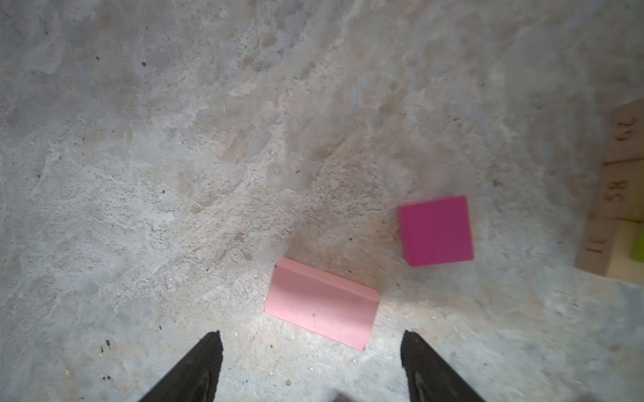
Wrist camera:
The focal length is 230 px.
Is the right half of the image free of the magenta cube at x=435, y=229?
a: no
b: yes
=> a
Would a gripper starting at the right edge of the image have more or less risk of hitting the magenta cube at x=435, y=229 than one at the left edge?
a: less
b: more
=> b
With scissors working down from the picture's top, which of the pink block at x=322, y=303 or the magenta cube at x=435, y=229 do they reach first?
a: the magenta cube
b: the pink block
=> a
